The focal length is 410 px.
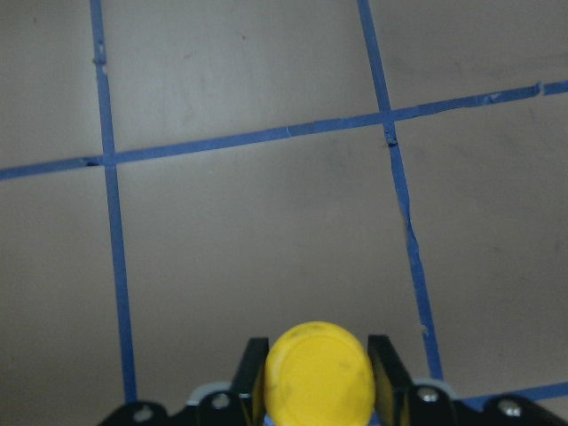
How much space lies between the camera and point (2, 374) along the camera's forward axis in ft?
1.093

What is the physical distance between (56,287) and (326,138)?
259mm

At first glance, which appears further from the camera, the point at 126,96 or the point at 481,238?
the point at 126,96

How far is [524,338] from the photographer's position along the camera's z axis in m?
0.322

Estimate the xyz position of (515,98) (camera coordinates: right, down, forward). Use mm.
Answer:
(193, -96, 349)

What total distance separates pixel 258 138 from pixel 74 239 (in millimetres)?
178

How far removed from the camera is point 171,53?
367 mm

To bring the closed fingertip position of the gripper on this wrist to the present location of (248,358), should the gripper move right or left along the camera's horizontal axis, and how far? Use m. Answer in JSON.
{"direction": "left", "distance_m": 0.025}

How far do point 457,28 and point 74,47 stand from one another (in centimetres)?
34.4

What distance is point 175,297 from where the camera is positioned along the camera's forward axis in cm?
33.7

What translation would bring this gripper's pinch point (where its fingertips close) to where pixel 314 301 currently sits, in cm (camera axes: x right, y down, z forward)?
(1.0, 1.4, 17.3)

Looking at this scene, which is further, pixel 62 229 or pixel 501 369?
pixel 62 229

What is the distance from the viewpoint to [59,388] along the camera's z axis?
0.330 metres

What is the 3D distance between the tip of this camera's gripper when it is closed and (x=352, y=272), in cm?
18.0

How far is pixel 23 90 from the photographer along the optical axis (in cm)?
36.8

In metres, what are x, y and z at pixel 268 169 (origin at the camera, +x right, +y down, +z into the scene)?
(-0.018, -0.034, 0.349)

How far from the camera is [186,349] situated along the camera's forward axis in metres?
0.331

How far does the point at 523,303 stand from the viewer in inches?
12.83

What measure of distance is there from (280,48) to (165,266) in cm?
21.4

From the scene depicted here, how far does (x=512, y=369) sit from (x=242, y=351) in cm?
21.2

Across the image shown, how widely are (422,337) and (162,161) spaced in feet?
0.849

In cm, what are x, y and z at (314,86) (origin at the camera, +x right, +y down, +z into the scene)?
(2.2, -10.8, 35.8)

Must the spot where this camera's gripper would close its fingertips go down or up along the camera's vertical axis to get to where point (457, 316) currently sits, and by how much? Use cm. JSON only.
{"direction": "down", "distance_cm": 2.4}

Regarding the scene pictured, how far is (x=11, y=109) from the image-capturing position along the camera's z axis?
14.39 inches
